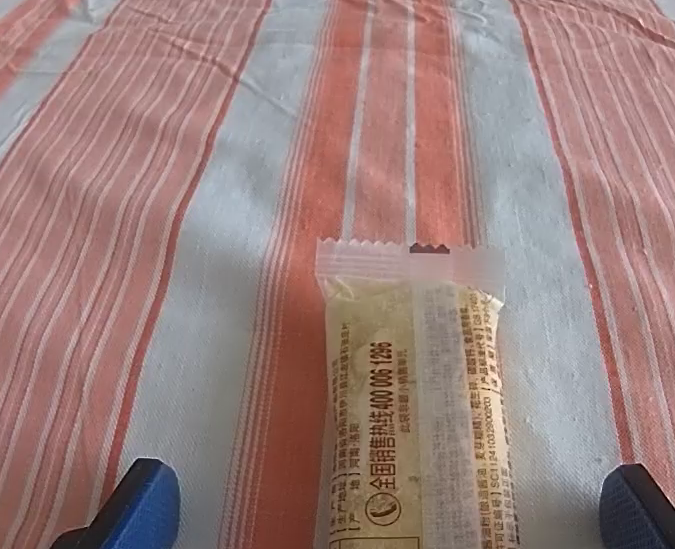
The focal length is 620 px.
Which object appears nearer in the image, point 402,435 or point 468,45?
point 402,435

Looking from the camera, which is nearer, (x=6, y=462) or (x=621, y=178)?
(x=6, y=462)

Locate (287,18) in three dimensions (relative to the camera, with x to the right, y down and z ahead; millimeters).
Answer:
(-23, -109, 248)

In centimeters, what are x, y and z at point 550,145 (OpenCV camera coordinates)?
(6.5, -4.1, 18.1)

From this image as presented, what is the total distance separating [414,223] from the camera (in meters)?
0.163

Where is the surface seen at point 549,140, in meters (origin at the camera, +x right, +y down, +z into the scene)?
(0.066, -0.043, 0.183)

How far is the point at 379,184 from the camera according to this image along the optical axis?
0.173 metres

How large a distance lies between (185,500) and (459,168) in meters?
0.118

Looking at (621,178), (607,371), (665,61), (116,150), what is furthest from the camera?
(665,61)

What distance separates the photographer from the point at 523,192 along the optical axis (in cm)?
16.8

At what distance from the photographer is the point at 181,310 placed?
0.149 metres

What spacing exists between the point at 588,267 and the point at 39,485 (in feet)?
0.465

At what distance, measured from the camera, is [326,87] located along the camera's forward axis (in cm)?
20.8

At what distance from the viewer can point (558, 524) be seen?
10.7cm

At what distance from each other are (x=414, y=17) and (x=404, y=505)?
205 millimetres

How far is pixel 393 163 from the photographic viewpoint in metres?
0.179

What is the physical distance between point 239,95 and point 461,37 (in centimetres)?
9.0

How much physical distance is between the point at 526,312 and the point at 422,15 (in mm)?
155

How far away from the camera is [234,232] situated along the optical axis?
16.5 centimetres

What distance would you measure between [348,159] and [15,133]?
0.132 m

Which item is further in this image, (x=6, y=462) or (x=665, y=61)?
(x=665, y=61)

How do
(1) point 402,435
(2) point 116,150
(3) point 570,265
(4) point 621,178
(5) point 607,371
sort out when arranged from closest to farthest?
(1) point 402,435, (5) point 607,371, (3) point 570,265, (4) point 621,178, (2) point 116,150

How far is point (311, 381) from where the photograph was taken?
0.133 metres
